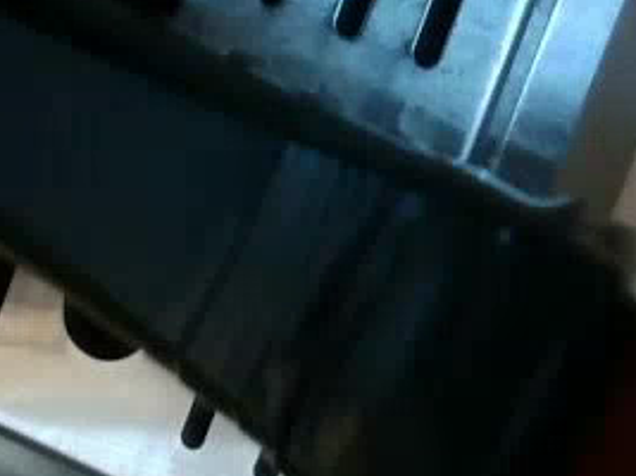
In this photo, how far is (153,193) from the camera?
4.80 inches

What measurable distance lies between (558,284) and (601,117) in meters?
0.164

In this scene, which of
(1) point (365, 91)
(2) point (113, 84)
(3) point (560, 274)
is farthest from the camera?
(1) point (365, 91)

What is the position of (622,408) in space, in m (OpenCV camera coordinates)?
(0.022, 0.012, 0.102)

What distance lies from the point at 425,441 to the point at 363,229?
0.66 inches

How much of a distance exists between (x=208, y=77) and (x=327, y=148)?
0.013 m

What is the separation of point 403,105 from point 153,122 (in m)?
0.133

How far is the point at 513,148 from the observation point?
247 millimetres

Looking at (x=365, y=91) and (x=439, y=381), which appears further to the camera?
(x=365, y=91)

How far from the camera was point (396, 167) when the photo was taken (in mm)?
109

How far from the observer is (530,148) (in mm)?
246

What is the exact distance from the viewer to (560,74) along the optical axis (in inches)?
9.60

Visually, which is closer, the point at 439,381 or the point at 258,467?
the point at 439,381

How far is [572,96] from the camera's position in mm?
244

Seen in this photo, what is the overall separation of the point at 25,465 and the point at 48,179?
0.519 feet

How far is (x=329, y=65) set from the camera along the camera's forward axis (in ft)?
0.844

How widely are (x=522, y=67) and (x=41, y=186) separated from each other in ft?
0.436

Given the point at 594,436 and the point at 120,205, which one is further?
the point at 120,205

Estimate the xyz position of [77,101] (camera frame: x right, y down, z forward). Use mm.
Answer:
(-20, -11, 126)

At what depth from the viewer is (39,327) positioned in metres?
0.276

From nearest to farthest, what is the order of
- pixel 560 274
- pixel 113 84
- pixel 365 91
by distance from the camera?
pixel 560 274 < pixel 113 84 < pixel 365 91

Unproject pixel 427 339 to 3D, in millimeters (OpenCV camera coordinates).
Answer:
(8, 7, 105)

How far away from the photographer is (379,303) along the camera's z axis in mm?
108
